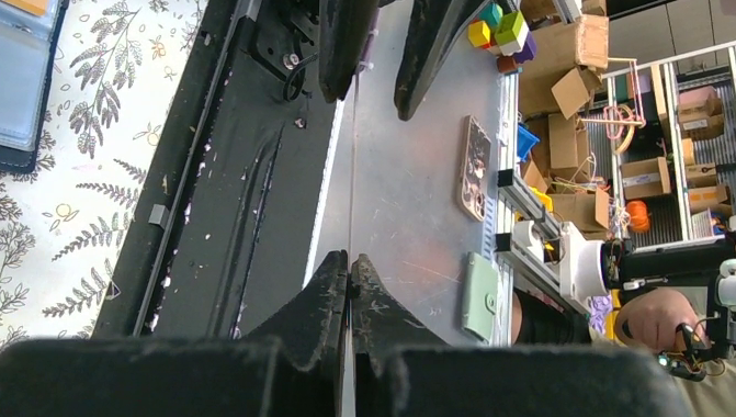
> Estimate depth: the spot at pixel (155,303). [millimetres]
Approximately 296mm
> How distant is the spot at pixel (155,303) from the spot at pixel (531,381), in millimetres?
Approximately 305mm
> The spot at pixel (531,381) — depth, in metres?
Approximately 0.033m
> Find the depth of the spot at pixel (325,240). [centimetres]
Approximately 42.5cm
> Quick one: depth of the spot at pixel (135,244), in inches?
Approximately 11.6in
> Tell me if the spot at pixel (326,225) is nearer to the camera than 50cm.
Yes
